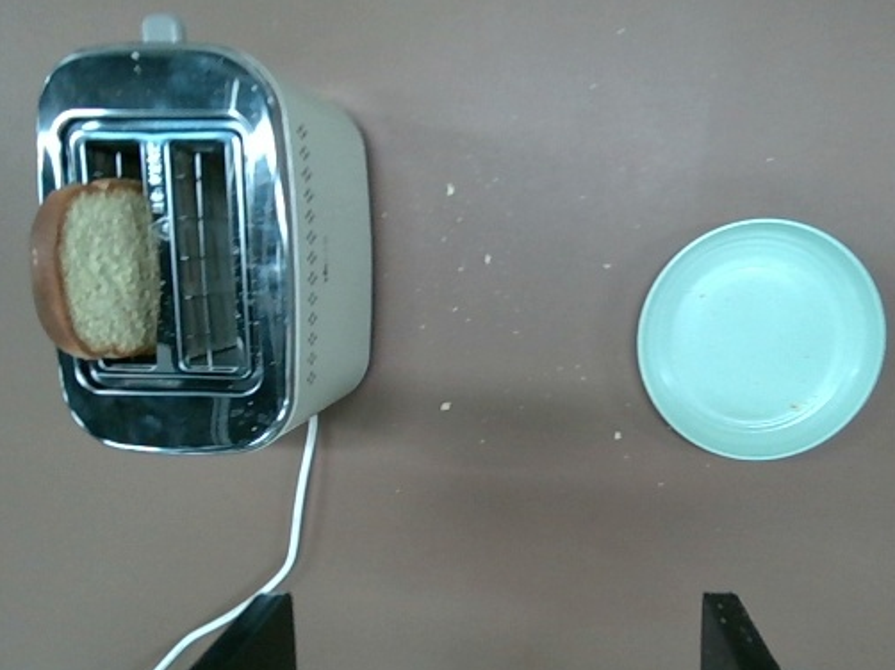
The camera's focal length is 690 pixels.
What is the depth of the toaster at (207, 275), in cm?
41.1
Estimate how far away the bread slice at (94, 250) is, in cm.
39.7
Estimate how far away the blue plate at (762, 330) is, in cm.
55.8
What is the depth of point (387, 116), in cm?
57.1
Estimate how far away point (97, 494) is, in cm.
63.5
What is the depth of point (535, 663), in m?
0.637
